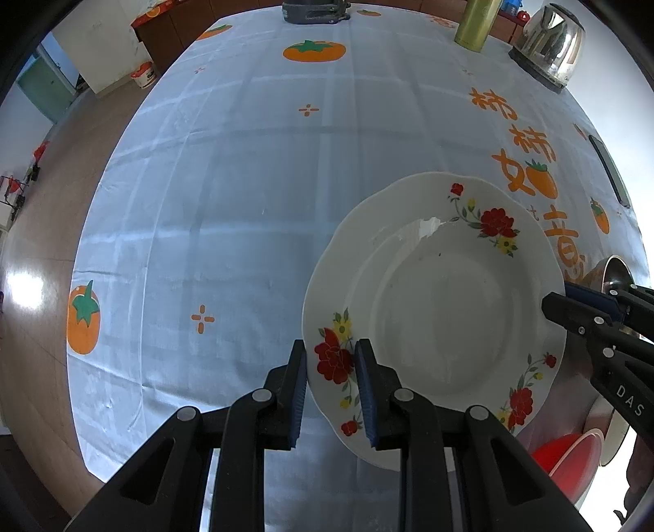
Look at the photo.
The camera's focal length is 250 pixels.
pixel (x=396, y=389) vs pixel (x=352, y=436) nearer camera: pixel (x=396, y=389)
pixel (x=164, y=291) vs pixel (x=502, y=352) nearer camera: pixel (x=502, y=352)
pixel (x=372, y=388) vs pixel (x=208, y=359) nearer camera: pixel (x=372, y=388)
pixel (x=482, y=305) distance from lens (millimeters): 144
